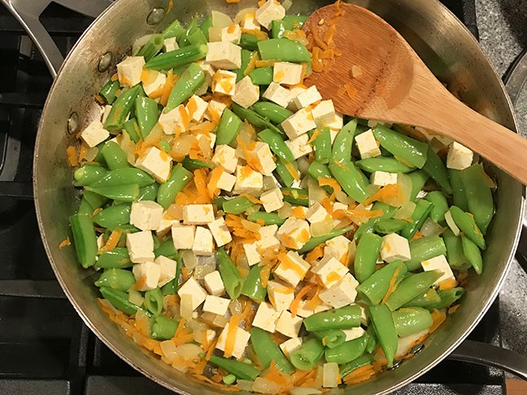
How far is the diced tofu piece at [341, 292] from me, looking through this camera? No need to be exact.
528 mm
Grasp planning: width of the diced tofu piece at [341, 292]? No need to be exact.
15 mm
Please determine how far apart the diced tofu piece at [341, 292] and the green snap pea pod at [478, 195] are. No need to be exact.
111 mm
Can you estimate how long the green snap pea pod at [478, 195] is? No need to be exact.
43 mm
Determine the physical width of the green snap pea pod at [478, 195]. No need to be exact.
16 mm
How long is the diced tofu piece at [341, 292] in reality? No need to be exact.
24 mm
